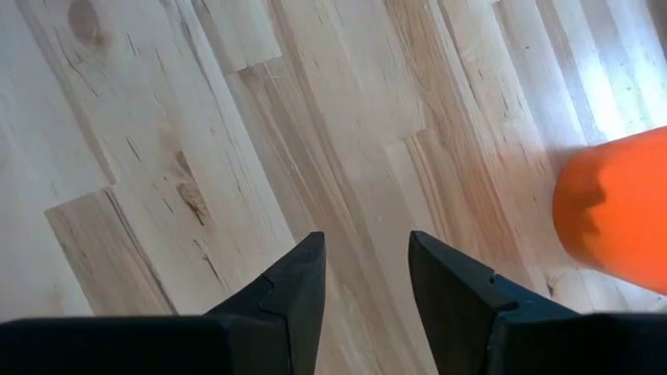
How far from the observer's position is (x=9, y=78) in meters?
0.203

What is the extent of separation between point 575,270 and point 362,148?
0.219 meters

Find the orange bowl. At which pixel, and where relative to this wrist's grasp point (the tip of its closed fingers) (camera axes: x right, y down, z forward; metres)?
[615, 213], offset (0.179, -0.001, 0.122)

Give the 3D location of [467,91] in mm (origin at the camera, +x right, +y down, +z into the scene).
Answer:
(102, -78, 272)

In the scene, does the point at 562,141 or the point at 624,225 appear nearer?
the point at 624,225

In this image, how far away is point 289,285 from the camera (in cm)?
6.9

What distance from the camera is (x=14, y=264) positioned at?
202mm

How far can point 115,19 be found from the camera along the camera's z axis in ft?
0.710

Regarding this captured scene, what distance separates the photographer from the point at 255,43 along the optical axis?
9.29 inches

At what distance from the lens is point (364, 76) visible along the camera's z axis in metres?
0.253

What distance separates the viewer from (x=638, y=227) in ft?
0.707

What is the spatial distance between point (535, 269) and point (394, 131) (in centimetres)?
16.8

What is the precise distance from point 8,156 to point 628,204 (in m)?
0.393

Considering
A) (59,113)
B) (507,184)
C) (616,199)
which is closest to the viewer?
(59,113)

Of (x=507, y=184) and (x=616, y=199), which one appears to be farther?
(x=507, y=184)

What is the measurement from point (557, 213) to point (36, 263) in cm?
37.8

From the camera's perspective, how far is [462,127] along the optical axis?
271 mm

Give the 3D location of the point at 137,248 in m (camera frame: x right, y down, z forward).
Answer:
(-0.132, 0.039, 0.217)
